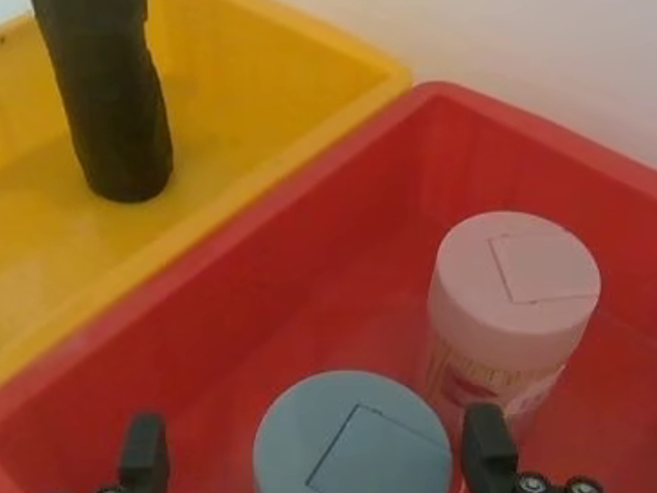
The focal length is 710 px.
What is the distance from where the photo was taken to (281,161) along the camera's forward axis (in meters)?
0.280

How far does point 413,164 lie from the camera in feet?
1.085

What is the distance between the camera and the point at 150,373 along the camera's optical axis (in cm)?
24.5

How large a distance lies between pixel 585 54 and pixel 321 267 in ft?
0.553

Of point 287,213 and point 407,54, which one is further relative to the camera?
point 407,54

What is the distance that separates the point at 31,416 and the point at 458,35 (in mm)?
290

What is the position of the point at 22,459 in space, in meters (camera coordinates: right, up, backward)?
(-0.095, -0.066, -0.212)

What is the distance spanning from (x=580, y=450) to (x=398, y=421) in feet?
0.431

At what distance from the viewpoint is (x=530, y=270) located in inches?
8.84

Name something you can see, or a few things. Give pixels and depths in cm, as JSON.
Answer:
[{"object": "blue-capped jar", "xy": [353, 474], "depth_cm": 17.3}, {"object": "pale-capped jar", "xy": [513, 292], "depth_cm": 21.9}]

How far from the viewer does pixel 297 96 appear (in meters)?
0.371

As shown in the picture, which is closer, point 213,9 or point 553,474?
point 553,474

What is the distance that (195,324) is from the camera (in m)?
0.254

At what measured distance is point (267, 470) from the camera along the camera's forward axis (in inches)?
6.81

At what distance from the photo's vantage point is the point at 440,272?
22.4cm

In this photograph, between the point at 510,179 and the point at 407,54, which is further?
the point at 407,54

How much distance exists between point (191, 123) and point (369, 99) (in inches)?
5.35

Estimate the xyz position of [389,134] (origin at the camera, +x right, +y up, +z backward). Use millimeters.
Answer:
(25, 47, -301)
